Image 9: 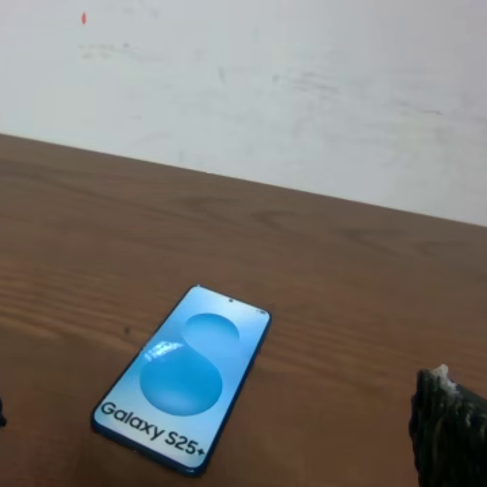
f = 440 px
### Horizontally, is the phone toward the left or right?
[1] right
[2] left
[2] left

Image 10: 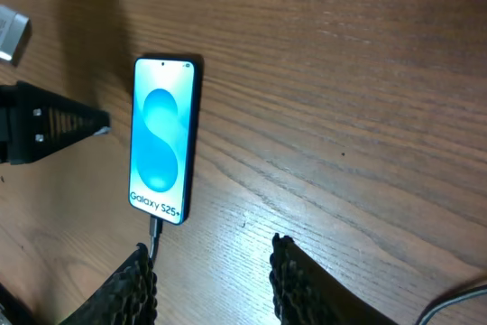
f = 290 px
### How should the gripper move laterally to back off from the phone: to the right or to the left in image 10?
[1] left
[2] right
[2] right

